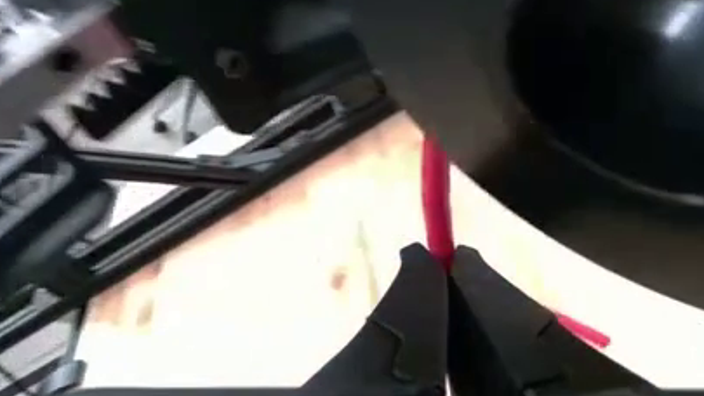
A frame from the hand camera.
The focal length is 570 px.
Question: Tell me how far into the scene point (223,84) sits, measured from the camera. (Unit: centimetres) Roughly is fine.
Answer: Somewhere near 11 cm.

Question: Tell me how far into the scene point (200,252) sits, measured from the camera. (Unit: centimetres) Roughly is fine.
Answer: Somewhere near 54 cm.

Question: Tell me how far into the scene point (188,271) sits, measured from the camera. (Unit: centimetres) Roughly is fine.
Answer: Somewhere near 53 cm.

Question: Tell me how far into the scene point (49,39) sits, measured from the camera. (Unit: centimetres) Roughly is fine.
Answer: Somewhere near 10 cm.

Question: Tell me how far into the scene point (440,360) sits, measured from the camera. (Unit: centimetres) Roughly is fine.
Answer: Somewhere near 6 cm.

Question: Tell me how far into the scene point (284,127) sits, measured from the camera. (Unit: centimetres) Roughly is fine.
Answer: Somewhere near 55 cm.

